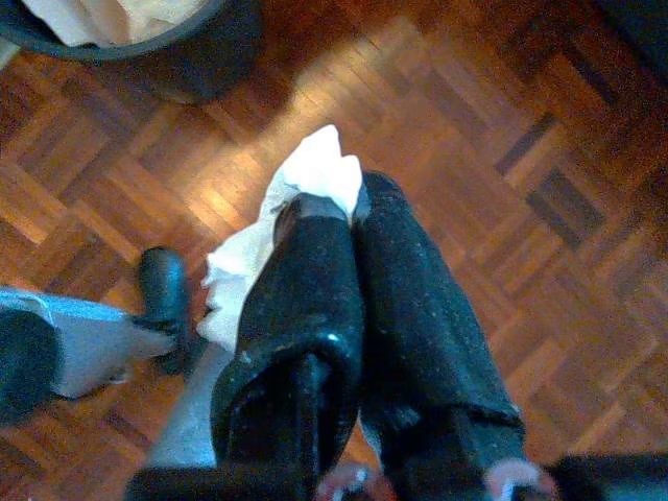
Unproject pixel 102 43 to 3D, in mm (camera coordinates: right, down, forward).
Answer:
(-245, -220, 444)

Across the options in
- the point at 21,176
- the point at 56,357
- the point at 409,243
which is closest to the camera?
the point at 409,243

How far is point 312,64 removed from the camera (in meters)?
0.657

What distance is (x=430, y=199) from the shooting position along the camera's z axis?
698mm

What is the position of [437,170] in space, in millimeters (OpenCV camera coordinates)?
(178, -129, 693)

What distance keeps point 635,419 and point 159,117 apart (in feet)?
3.176

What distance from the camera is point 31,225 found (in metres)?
0.642

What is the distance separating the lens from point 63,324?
1.093 ft

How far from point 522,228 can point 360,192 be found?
2.349 feet

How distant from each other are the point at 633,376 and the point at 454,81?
24.06 inches

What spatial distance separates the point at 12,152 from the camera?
2.065ft

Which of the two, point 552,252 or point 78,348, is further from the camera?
point 552,252

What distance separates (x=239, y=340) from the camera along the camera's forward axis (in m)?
0.062

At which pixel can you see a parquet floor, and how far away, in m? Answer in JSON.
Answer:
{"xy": [501, 157], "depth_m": 0.696}

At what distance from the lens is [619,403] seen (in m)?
0.741

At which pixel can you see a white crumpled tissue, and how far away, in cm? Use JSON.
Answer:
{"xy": [323, 172], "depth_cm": 7.6}

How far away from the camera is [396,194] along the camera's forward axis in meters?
0.080

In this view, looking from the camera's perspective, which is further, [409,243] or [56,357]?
[56,357]

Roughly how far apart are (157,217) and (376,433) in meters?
0.669
